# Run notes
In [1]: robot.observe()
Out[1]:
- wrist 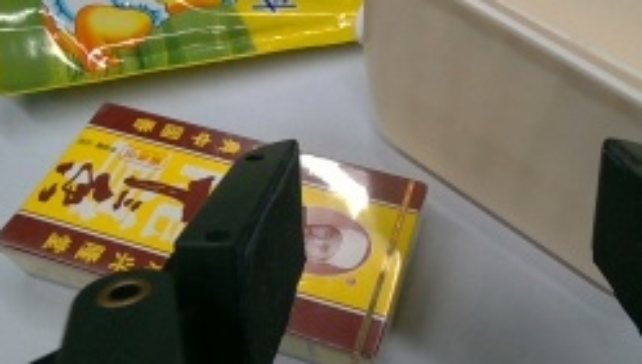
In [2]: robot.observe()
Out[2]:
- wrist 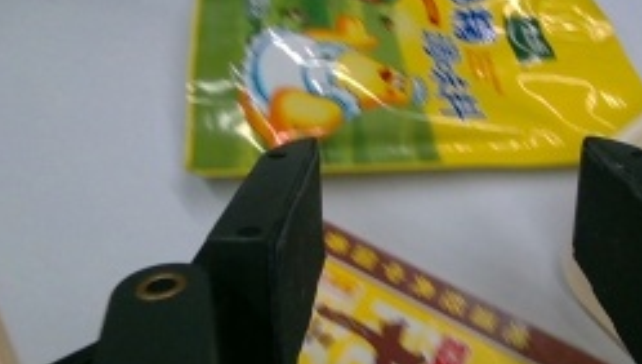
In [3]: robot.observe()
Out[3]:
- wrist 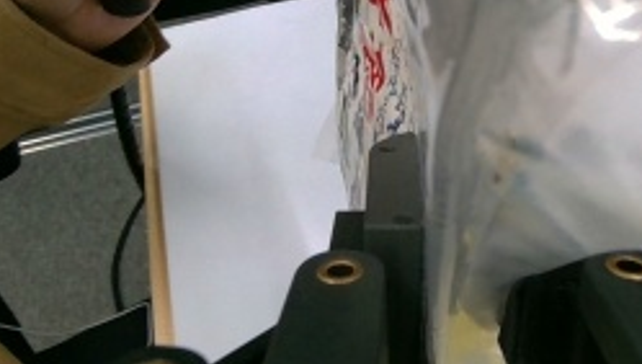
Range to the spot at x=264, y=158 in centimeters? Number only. 42.9
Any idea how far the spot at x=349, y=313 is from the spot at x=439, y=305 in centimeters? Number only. 2.1
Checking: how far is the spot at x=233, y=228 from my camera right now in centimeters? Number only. 39.6
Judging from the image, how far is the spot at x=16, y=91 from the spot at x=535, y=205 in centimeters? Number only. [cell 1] 19.7
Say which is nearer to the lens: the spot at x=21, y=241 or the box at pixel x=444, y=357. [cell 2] box at pixel x=444, y=357
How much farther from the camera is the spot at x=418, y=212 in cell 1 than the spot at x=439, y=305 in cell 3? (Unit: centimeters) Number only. 9.6
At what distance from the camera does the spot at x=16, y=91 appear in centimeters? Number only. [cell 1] 23.0
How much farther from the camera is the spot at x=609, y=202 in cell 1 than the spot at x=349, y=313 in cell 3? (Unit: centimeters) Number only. 2.5
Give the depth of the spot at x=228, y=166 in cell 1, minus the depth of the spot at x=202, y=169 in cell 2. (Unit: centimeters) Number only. -3.2
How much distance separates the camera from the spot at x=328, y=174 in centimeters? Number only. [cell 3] 41.2
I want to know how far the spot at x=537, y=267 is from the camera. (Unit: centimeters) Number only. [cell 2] 20.7
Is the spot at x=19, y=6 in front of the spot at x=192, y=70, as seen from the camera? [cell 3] Yep
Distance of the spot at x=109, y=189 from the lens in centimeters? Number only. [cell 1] 19.0
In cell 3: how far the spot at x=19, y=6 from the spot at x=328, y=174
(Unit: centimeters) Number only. 21.1
